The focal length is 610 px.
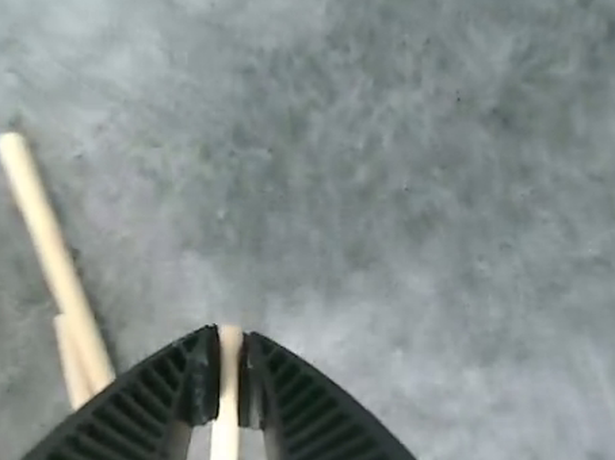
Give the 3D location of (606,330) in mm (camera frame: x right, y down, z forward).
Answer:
(60, 21, 128)

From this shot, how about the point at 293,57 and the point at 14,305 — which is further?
the point at 14,305

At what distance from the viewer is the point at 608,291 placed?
0.127m

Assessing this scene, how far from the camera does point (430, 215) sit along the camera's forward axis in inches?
5.22

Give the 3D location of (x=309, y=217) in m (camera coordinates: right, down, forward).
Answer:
(0.000, -0.003, 0.138)

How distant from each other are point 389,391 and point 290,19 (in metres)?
0.086

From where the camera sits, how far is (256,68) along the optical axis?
5.35 inches

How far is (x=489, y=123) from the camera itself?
0.127 meters

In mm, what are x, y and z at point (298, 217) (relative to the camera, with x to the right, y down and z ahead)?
(-2, -3, 139)

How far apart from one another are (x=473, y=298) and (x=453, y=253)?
1.1cm

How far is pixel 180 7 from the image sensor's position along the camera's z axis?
0.450ft

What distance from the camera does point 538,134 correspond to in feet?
0.412

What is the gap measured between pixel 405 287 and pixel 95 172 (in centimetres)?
7.9

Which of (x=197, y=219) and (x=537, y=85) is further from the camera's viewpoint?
(x=197, y=219)

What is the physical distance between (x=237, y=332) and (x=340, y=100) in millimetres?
59

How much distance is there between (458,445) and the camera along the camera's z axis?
138 millimetres

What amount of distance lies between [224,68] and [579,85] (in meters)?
0.073

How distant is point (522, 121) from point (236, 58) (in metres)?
0.062

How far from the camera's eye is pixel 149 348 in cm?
15.3

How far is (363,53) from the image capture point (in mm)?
131

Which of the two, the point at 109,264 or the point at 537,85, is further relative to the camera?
the point at 109,264
